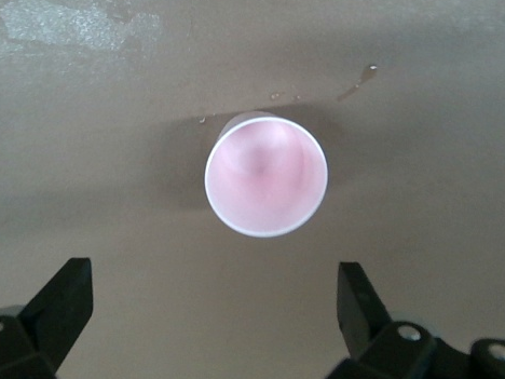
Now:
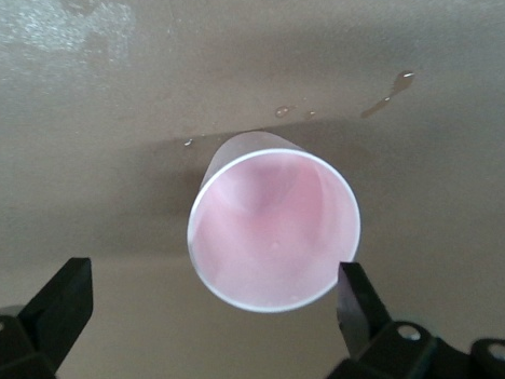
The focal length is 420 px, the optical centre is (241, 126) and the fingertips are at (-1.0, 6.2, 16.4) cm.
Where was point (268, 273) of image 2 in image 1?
[263, 214]
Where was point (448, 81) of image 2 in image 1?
[404, 72]
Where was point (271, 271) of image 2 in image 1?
[265, 212]
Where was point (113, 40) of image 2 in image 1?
[146, 42]
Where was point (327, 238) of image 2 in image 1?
[306, 187]
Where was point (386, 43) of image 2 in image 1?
[355, 43]
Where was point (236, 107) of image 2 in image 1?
[240, 92]
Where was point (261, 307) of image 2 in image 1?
[258, 232]
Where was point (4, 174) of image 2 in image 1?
[60, 146]
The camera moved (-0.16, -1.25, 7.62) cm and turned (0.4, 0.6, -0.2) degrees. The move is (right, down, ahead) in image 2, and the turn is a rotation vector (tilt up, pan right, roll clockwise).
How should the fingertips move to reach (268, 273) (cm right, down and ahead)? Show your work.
Match in image 1: (263, 214)
Lens distortion: small
With the camera's turn undone = (263, 214) rotated by (-0.4, -0.6, 0.2) degrees = (258, 217)
Disparity in y = 217 - 273 = -56 px
Pixels from centre = 217 - 126 = 91 px
Depth = (focal length * move down - pixels from centre * move ahead) / disparity = (420 * (-1.25) - 91 * 7.62) / (-56) = (-525 - 693.42) / (-56) = -1218.42 / (-56) = 21.8 cm
Right of the camera = (x - centre x) * depth / focal length = (268 - 241) * 21.8 / 420 = 1.4 cm
Down from the camera = (y - centre y) * depth / focal length = (273 - 126) * 21.8 / 420 = 7.6 cm
From the fingertips = (right, down, depth) - fingertips = (1.4, 7.6, 21.8) - (-1.0, 6.2, 16.4) = (2.4, 1.4, 5.4) cm
Between the fingers? no
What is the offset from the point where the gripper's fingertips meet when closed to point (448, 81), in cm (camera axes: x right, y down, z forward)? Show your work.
Match in image 1: (404, 72)
Lens distortion: small
With the camera's turn undone = (404, 72) rotated by (-0.4, -0.6, 0.2) degrees = (399, 76)
Disparity in x = 399 - 448 = -49 px
Pixels from centre = 399 - 241 = 158 px
Depth = (focal length * move right - pixels from centre * move ahead) / disparity = (420 * (-0.16) - 158 * 7.62) / (-49) = (-67.2 - 1203.96) / (-49) = -1271.16 / (-49) = 25.9 cm
Right of the camera = (x - centre x) * depth / focal length = (448 - 241) * 25.9 / 420 = 12.8 cm
Down from the camera = (y - centre y) * depth / focal length = (81 - 126) * 25.9 / 420 = -2.8 cm
From the fingertips = (right, down, depth) - fingertips = (12.8, -2.8, 25.9) - (-1.0, 6.2, 16.4) = (13.8, -9.0, 9.5) cm
Between the fingers? no
